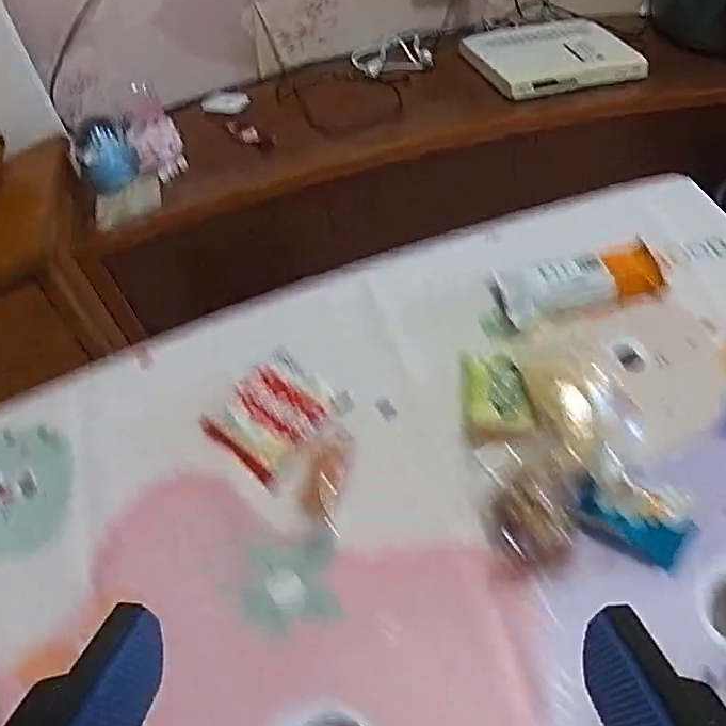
Would a 19 millimeters gap between the fingers be too small for the green pack at (495, 393)? (Y/N) Y
Hey, the place where the green pack at (495, 393) is: how would the red-and-white pack at (276, 415) have to move to get there, in the camera's left/right, up/down and forward/back? Roughly is fine. right: 143 millimeters / up: 12 millimeters / back: 36 millimeters
